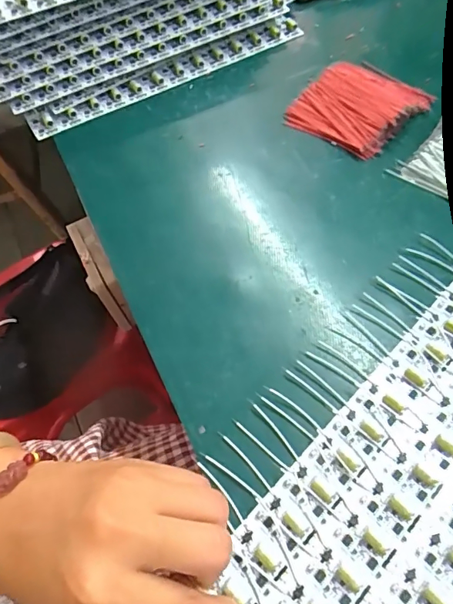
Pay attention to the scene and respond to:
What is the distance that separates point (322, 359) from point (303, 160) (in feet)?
0.59

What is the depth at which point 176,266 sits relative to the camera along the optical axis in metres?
0.33

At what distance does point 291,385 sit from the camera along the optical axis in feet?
0.93

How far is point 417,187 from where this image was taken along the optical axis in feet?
1.18

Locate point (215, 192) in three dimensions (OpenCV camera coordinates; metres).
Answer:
(-0.009, -0.087, 0.361)

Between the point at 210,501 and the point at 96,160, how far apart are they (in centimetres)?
30.3

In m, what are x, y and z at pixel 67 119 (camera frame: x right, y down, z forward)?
(-0.146, -0.168, 0.415)

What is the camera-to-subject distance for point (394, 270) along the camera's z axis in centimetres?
32.0

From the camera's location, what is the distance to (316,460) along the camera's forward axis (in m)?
0.26

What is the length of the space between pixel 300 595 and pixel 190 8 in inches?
19.10

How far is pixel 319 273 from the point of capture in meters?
0.33

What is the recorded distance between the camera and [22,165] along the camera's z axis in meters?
1.09

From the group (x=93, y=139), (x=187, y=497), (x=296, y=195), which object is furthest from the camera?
(x=93, y=139)

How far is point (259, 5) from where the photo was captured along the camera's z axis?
45.3 centimetres

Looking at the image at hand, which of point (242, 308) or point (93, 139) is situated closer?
point (242, 308)

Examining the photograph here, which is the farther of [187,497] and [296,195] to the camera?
[296,195]

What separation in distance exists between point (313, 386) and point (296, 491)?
0.06 metres

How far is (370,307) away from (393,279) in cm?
2.9

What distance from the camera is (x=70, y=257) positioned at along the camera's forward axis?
0.69 m

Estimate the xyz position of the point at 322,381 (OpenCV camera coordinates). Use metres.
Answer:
(0.060, 0.050, 0.284)

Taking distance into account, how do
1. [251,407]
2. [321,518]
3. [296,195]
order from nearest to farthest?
[321,518] → [251,407] → [296,195]

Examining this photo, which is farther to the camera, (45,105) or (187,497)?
(45,105)

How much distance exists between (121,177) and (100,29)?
0.493 feet
